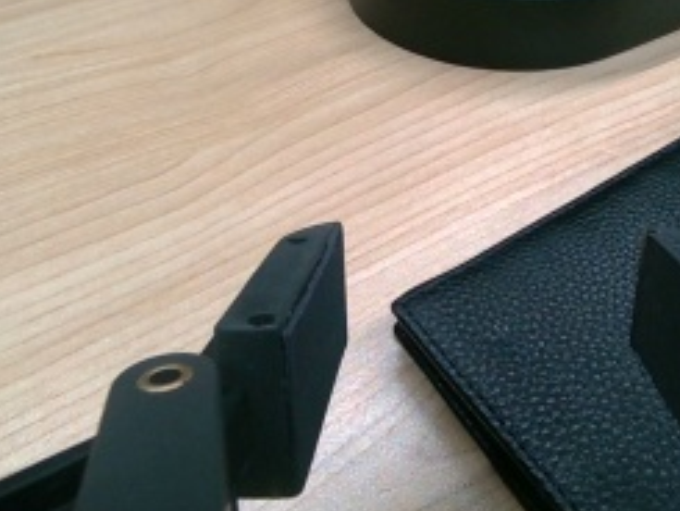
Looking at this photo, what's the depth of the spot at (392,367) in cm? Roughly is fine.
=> 15cm
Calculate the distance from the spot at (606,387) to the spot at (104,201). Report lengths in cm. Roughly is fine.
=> 16cm
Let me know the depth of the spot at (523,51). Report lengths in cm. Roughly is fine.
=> 22cm
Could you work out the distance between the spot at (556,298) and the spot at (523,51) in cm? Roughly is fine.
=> 12cm
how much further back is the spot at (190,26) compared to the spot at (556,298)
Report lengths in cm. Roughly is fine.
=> 12cm
